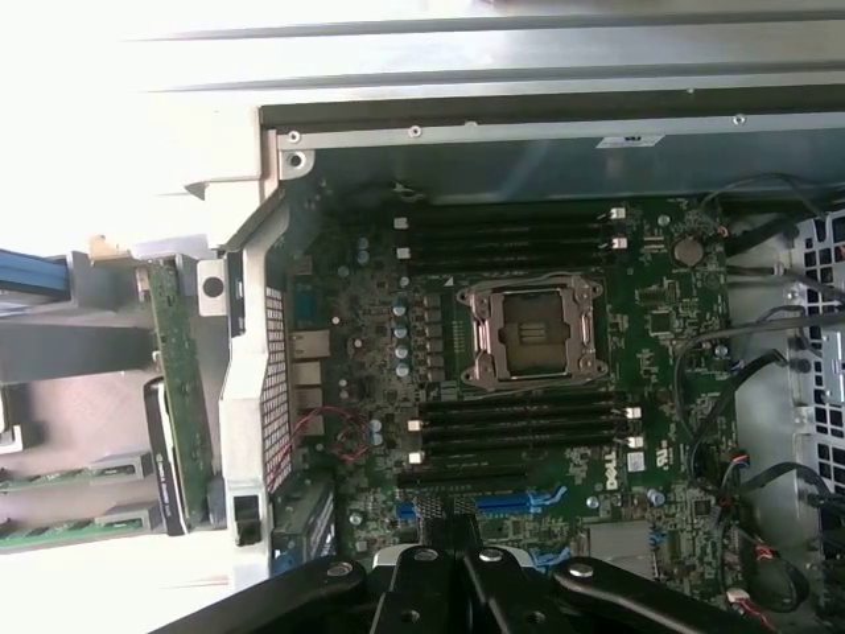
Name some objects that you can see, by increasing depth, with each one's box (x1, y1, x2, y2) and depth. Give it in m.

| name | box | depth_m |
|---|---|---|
| black cable bundle | [688, 349, 786, 493] | 0.347 |
| black cable bundle | [726, 265, 845, 302] | 0.350 |
| black RAM slot | [396, 466, 527, 490] | 0.354 |
| green computer motherboard | [287, 198, 727, 601] | 0.358 |
| black RAM slot | [421, 416, 627, 448] | 0.359 |
| black RAM slot | [424, 425, 617, 458] | 0.359 |
| silver CPU socket | [457, 275, 609, 391] | 0.359 |
| thin red wire | [755, 544, 774, 561] | 0.360 |
| black RAM slot | [408, 202, 606, 231] | 0.361 |
| black RAM slot | [411, 238, 606, 259] | 0.361 |
| black cable bundle | [743, 547, 809, 613] | 0.361 |
| black RAM slot | [408, 248, 611, 275] | 0.362 |

